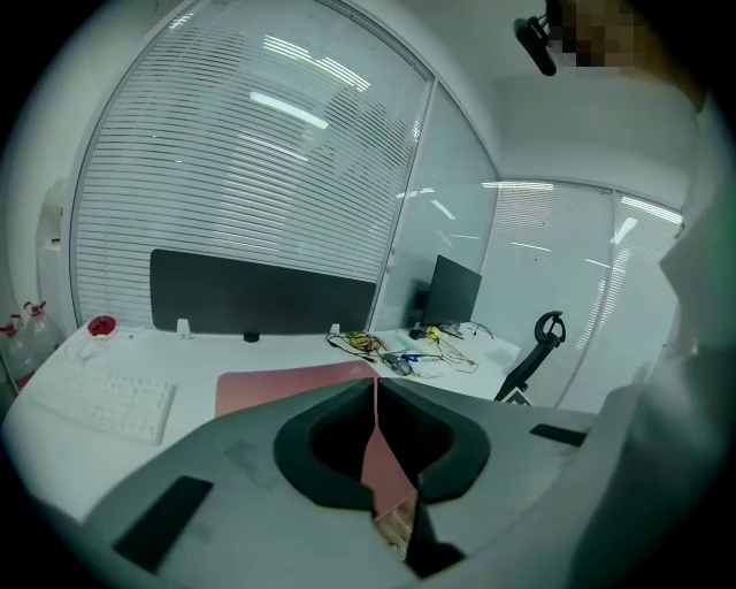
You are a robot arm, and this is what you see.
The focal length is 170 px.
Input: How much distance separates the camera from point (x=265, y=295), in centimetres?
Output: 49.9
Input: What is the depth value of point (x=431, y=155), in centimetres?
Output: 78.4
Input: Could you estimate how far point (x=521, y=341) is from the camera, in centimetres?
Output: 125.1
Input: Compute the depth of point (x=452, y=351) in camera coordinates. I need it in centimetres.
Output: 84.0
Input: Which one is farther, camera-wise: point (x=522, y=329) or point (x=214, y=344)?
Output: point (x=522, y=329)
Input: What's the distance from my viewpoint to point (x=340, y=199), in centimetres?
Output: 59.8
